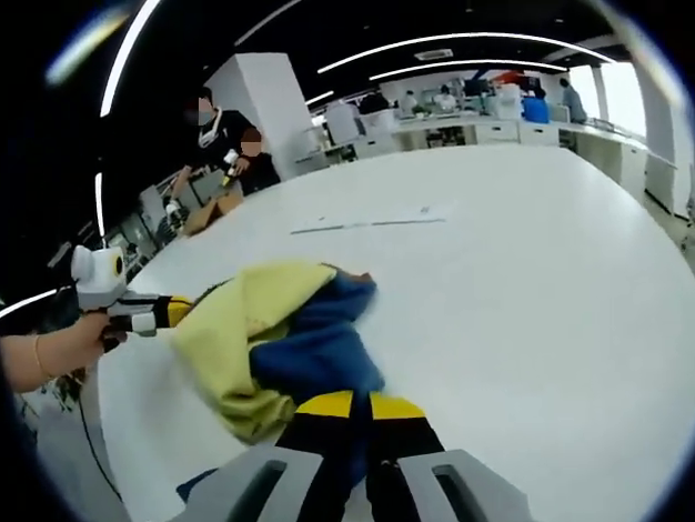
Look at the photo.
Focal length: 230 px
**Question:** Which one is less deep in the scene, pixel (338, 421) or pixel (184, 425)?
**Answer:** Pixel (338, 421).

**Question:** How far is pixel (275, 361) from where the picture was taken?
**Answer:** 129 mm.

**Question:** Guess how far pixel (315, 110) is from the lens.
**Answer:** 4949 mm.

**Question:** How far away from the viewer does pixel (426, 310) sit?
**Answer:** 186 mm.

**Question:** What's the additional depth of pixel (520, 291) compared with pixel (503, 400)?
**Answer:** 57 mm.

